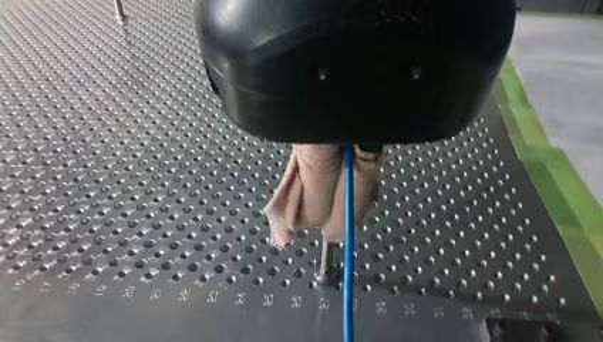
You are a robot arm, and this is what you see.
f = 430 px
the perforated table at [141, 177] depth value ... 401 millimeters.
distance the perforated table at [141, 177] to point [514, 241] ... 329 millimeters.
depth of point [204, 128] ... 463 millimeters.
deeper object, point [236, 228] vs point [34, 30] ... Point [34, 30].
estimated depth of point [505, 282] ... 322 millimeters.
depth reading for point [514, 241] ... 353 millimeters.
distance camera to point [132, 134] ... 452 millimeters.
